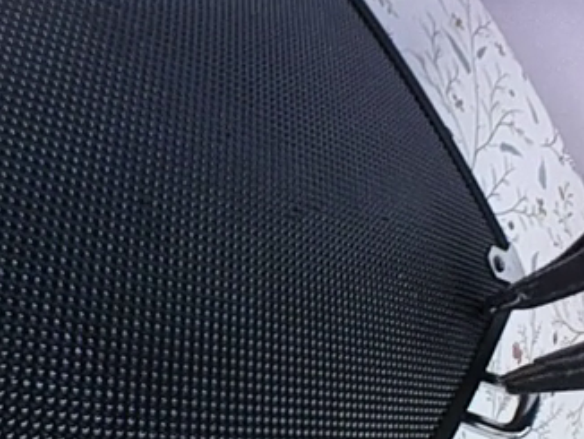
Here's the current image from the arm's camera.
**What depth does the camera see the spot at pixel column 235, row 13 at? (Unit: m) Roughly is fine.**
0.15 m

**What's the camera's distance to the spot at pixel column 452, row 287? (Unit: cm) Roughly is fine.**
17 cm

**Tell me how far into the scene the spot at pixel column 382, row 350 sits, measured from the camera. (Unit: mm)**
144 mm

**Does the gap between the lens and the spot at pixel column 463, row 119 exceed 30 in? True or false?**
false

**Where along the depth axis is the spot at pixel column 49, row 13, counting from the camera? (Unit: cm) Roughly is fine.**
11 cm

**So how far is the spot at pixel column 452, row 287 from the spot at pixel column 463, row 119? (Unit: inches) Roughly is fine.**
8 in

